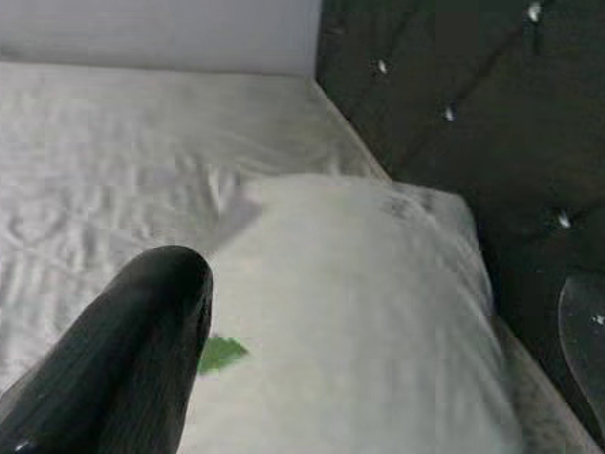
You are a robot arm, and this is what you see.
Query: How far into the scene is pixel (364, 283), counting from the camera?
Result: About 46.5cm.
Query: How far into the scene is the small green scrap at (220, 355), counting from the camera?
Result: About 40.7cm.
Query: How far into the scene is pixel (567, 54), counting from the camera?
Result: About 57.2cm.
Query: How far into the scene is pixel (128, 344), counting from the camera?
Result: About 7.1cm.
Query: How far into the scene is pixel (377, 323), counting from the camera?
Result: About 42.7cm.
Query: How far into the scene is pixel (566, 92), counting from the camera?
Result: About 57.5cm.
